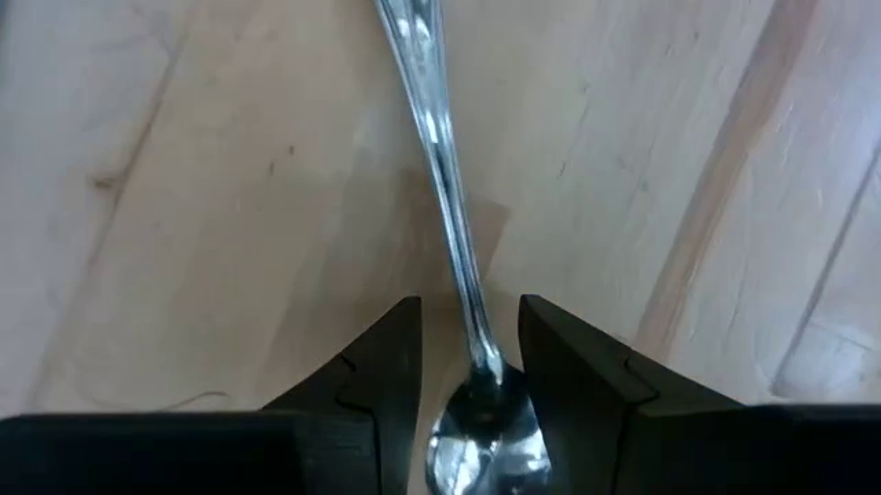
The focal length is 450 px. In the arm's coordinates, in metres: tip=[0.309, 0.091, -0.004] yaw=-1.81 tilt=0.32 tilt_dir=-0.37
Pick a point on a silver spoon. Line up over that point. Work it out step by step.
Silver spoon: at (443, 157)
Going straight down, the gripper lands at: (478, 317)
Error right in the picture ~ -0.010 m
Error up in the picture ~ 0.040 m
Picture right, in the arm's axes = (cos(yaw), sin(yaw)) = (cos(-1.81), sin(-1.81)) = (-0.237, -0.972)
Picture up, in the arm's axes = (-sin(yaw), cos(yaw)) = (0.972, -0.237)
Move = error right * picture right + error up * picture up = -0.010 * (-0.237, -0.972) + 0.040 * (0.972, -0.237) = (0.041, 0.000) m
Target = tip + move = (0.309, 0.091) + (0.041, 0.000) = (0.350, 0.091) m
Distance to move = sqrt(0.041**2 + 0.000**2) = 0.041 m
Lined up to begin with (within 0.02 m)? 0.041 >= 0.02, so no
